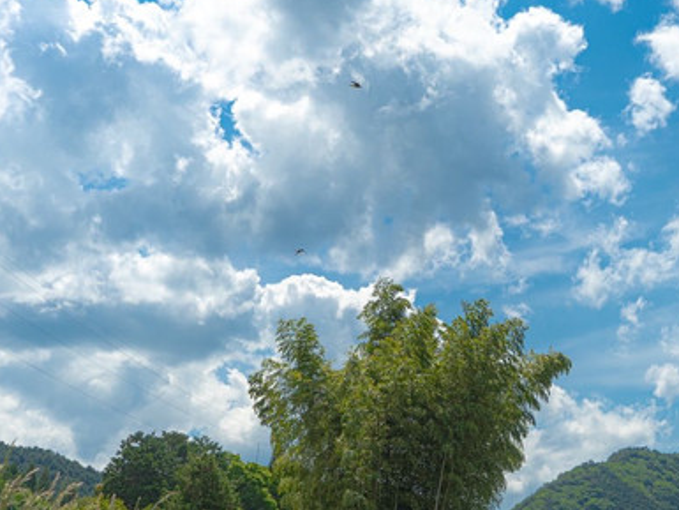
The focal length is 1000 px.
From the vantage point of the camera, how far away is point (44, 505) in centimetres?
509

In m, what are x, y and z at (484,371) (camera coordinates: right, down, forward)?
(2.62, 2.09, 17.78)

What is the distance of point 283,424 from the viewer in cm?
1978

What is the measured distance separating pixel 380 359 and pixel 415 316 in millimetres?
1309

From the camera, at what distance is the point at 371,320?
20.8 metres

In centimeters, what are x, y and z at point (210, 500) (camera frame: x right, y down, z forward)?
(-383, 773, 3288)

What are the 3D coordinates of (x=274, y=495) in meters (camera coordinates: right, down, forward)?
(-2.35, 9.50, 40.79)

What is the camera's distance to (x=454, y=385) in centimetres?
1771

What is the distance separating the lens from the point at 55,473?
5.63 metres

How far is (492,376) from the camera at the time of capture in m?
17.9

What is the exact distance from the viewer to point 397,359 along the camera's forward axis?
18.2 metres

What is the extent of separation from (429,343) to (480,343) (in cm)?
129

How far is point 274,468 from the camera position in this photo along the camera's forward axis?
68.0 feet

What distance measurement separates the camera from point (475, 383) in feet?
58.4
